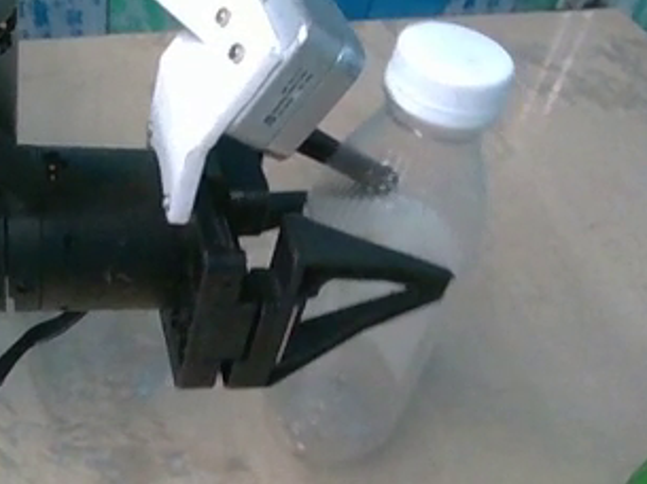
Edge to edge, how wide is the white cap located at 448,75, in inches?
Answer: 1.5 inches.
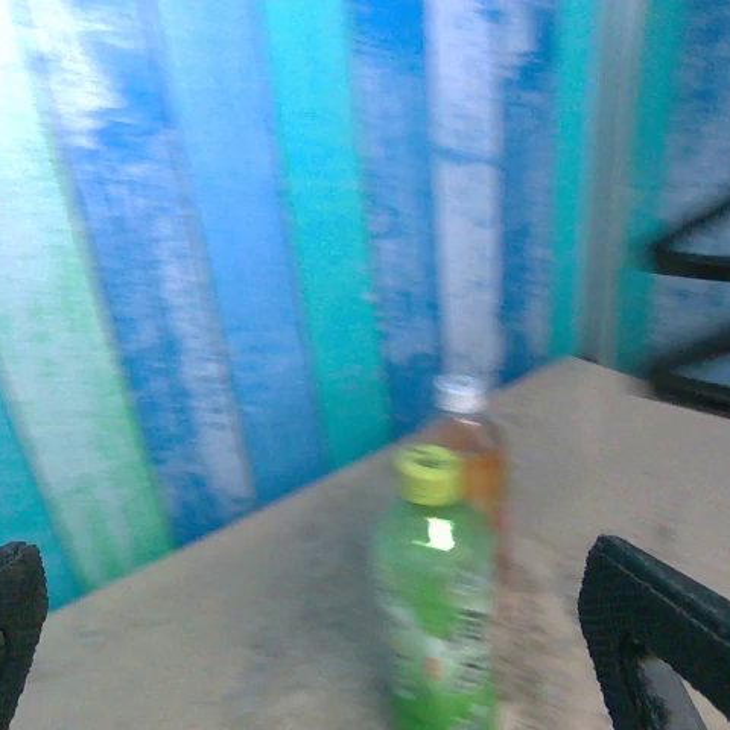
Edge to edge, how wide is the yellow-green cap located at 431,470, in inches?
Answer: 1.2 inches.
